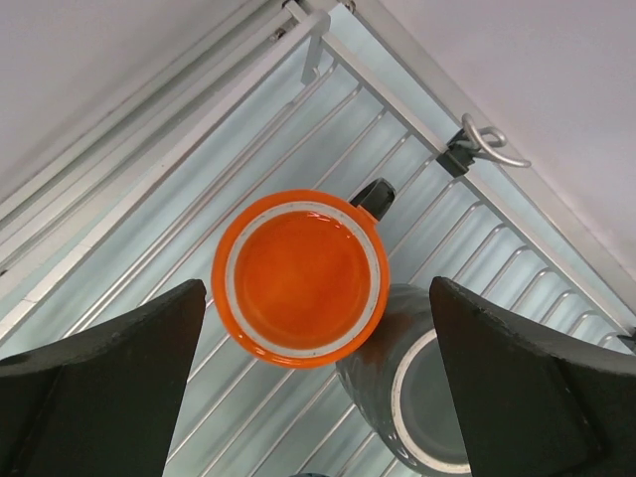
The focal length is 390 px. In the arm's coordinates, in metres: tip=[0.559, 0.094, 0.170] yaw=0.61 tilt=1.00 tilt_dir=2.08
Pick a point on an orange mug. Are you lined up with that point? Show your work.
Orange mug: pixel (297, 278)
Spot straight below the gripper: (307, 287)
Offset right in the picture ≈ -0.005 m
Offset up in the picture ≈ 0.003 m
Picture right, in the arm's axes = (cos(yaw), sin(yaw)) = (cos(0.61), sin(0.61)) = (0.820, 0.573)
Picture up, in the arm's axes = (-sin(yaw), cos(yaw)) = (-0.573, 0.820)
Move = offset right × picture right + offset up × picture up = -0.005 × (0.820, 0.573) + 0.003 × (-0.573, 0.820) = (-0.006, 0.000) m
Target = tip + move = (0.559, 0.094) + (-0.006, 0.000) = (0.553, 0.094) m
Length of the move = √((-0.006)² + 0.000²) = 0.006 m
Lined up (within 0.02 m)? 0.006 < 0.02, so yes
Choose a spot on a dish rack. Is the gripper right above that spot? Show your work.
Dish rack: pixel (477, 258)
Spot straight below the gripper: (307, 287)
Offset right in the picture ≈ 0.154 m
Offset up in the picture ≈ 0.020 m
Picture right, in the arm's axes = (cos(yaw), sin(yaw)) = (cos(0.61), sin(0.61)) = (0.820, 0.573)
Picture up, in the arm's axes = (-sin(yaw), cos(yaw)) = (-0.573, 0.820)
Move = offset right × picture right + offset up × picture up = 0.154 × (0.820, 0.573) + 0.020 × (-0.573, 0.820) = (0.115, 0.105) m
Target = tip + move = (0.559, 0.094) + (0.115, 0.105) = (0.674, 0.199) m
Length of the move = √(0.115² + 0.105²) = 0.156 m
Lined up (within 0.02 m)? 0.156 ≥ 0.02, so no
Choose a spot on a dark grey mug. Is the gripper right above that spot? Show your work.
Dark grey mug: pixel (422, 412)
Spot straight below the gripper: (307, 287)
Offset right in the picture ≈ 0.053 m
Offset up in the picture ≈ -0.059 m
Picture right, in the arm's axes = (cos(yaw), sin(yaw)) = (cos(0.61), sin(0.61)) = (0.820, 0.573)
Picture up, in the arm's axes = (-sin(yaw), cos(yaw)) = (-0.573, 0.820)
Move = offset right × picture right + offset up × picture up = 0.053 × (0.820, 0.573) + (-0.059) × (-0.573, 0.820) = (0.077, -0.018) m
Target = tip + move = (0.559, 0.094) + (0.077, -0.018) = (0.636, 0.076) m
Length of the move = √(0.077² + (-0.018)²) = 0.079 m
Lined up (within 0.02 m)? 0.079 ≥ 0.02, so no
